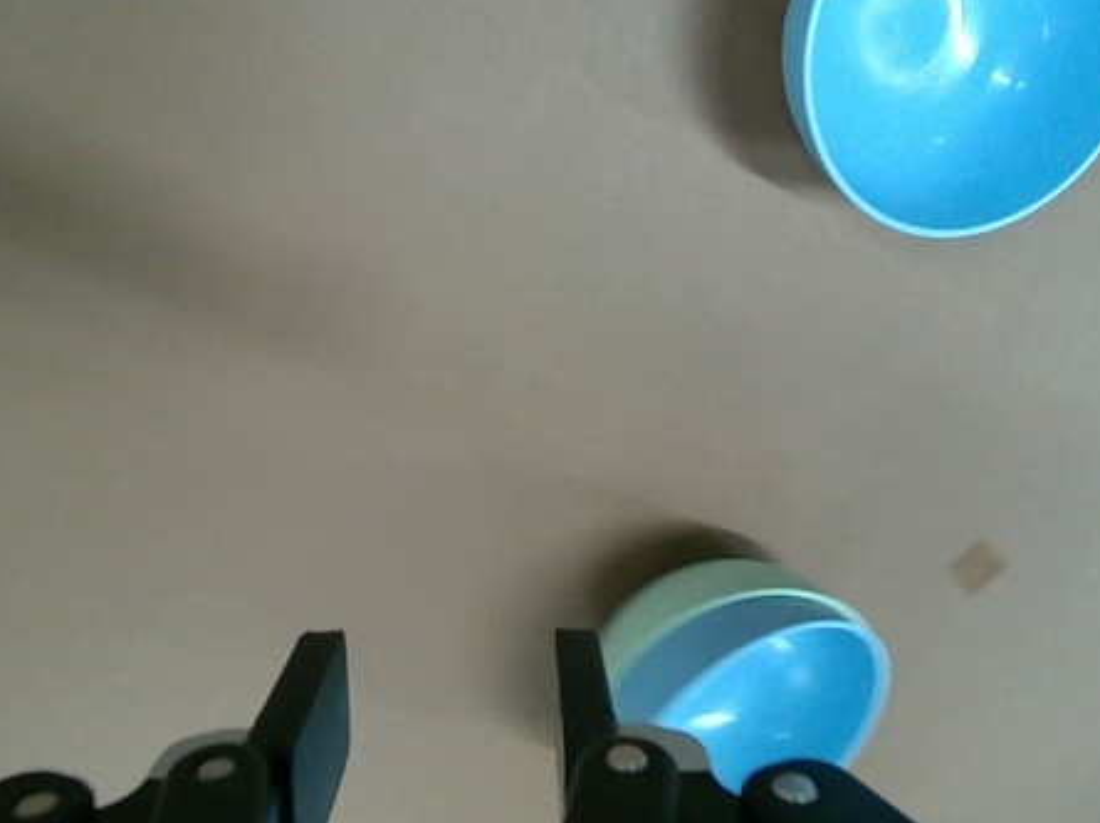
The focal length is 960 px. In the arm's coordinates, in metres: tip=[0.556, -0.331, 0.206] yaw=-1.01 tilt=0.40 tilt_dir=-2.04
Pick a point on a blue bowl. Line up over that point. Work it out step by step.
Blue bowl: pixel (779, 690)
Where the gripper would land: (358, 258)
Offset right in the picture ≈ 0.173 m
Offset up in the picture ≈ -0.219 m
Picture right, in the arm's axes = (cos(yaw), sin(yaw)) = (cos(-1.01), sin(-1.01)) = (0.532, -0.847)
Picture up, in the arm's axes = (-sin(yaw), cos(yaw)) = (0.847, 0.532)
Move = offset right × picture right + offset up × picture up = 0.173 × (0.532, -0.847) + (-0.219) × (0.847, 0.532) = (-0.093, -0.263) m
New position = tip + move = (0.556, -0.331) + (-0.093, -0.263) = (0.463, -0.594) m
Length of the move = √((-0.093)² + (-0.263)²) = 0.279 m
Lined up before the move (within 0.02 m)? 0.279 ≥ 0.02, so no
